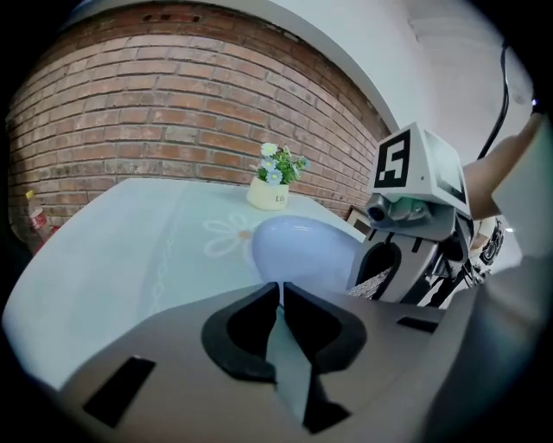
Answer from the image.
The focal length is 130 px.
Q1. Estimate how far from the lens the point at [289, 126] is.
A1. about 46.7 centimetres

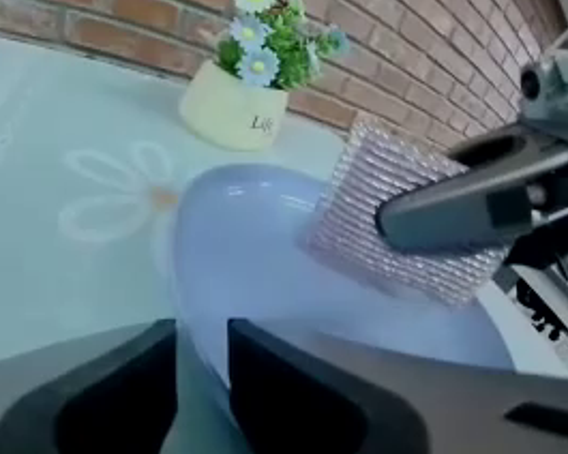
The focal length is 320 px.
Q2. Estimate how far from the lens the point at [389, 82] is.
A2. about 68.8 centimetres

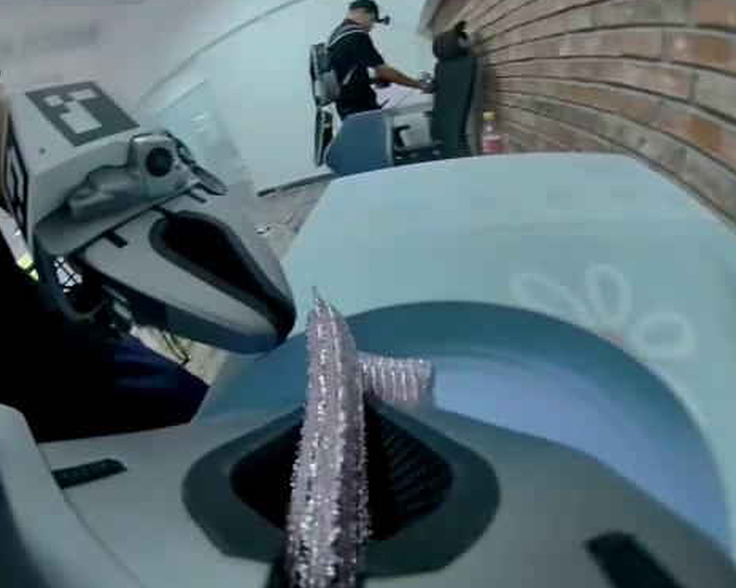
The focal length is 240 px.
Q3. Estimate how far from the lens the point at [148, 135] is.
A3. about 8.5 centimetres

